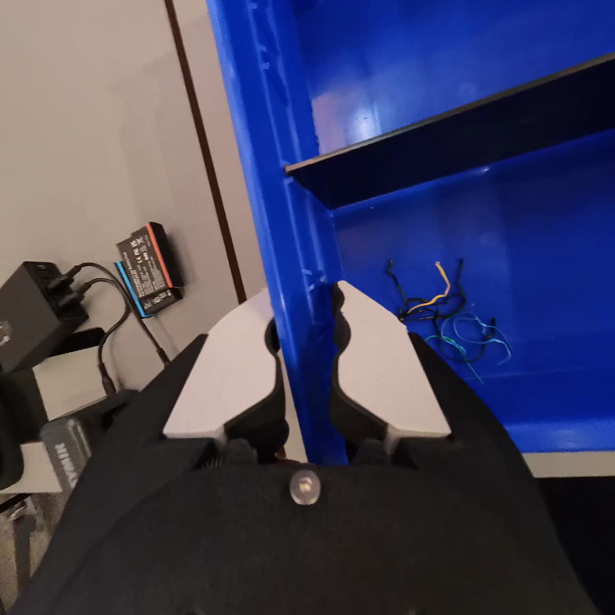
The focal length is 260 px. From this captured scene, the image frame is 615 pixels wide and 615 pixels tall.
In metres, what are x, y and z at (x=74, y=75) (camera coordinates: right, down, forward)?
(-0.204, -0.204, 0.227)

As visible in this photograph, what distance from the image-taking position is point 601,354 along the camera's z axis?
0.153 meters

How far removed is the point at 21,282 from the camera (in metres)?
0.241

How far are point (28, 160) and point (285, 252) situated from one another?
32.6 centimetres

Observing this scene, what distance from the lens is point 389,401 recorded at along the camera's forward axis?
69 mm

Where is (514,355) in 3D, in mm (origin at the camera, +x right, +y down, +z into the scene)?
(132, 30, 165)

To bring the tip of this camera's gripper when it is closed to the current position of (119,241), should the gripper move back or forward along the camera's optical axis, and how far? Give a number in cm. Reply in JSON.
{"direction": "forward", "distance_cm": 9.7}

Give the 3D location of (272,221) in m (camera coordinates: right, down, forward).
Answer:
(-0.013, -0.032, 0.095)

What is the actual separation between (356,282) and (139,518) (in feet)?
0.531

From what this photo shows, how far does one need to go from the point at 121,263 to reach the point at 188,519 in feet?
0.813

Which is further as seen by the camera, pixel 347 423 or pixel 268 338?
pixel 268 338

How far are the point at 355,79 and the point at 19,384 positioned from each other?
18.10 inches

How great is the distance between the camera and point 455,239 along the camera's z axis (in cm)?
16.4

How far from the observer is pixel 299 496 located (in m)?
0.050

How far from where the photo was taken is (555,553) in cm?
4.4

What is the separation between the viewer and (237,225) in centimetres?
20.4

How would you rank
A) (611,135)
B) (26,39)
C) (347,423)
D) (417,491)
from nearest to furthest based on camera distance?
(417,491)
(347,423)
(611,135)
(26,39)

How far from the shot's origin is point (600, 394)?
0.443 feet

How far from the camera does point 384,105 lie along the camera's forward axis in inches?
6.51

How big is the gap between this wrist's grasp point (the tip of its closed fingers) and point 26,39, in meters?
0.356

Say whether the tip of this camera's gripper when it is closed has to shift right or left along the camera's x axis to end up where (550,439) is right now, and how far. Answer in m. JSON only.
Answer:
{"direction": "right", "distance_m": 0.114}

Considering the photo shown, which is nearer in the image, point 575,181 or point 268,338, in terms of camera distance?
point 268,338

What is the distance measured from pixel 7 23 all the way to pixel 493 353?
1.625ft

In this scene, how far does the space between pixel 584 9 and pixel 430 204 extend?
0.117 meters

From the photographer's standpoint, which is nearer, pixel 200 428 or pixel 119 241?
pixel 200 428

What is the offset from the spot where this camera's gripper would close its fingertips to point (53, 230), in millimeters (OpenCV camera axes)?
(-253, -66, 113)

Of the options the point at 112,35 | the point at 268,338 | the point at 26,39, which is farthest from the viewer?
the point at 26,39
